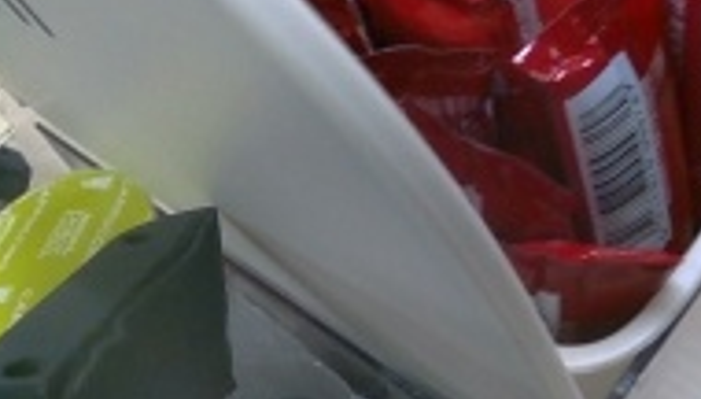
* **the point at (610, 83)/the point at (12, 260) closer to camera:** the point at (610, 83)
* **which nearer the point at (440, 9) vs the point at (562, 94):** the point at (562, 94)
* **range to the point at (617, 208):** 10.7 centimeters
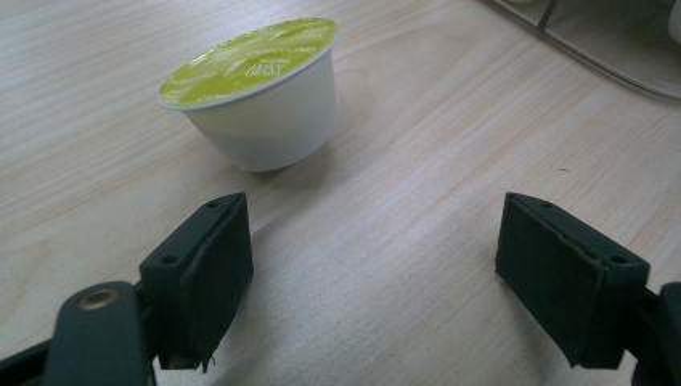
* **the point at (428, 42)/the point at (217, 213) closer to camera:** the point at (217, 213)
* **which nearer the point at (577, 325) vs the yellow-green lid at pixel (251, 60):** the point at (577, 325)
* **range to the point at (233, 198):** 8.9 centimeters
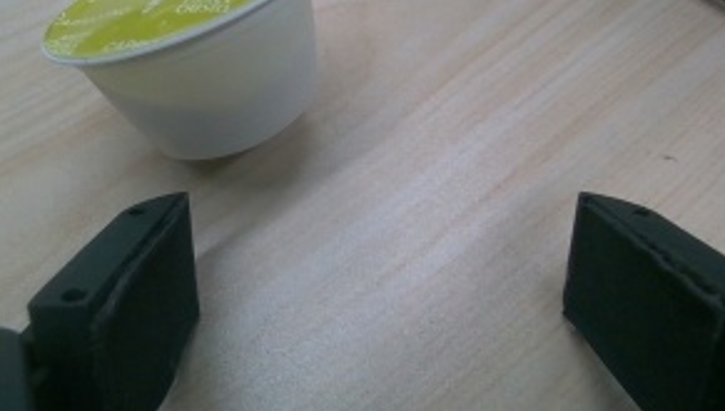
* **the point at (629, 16)/the point at (569, 392) closer to camera:** the point at (569, 392)
* **which nearer the green-lidded coffee capsule at pixel (203, 46) vs the point at (193, 212):** the green-lidded coffee capsule at pixel (203, 46)
* **range to the point at (477, 163):** 12.6 centimeters
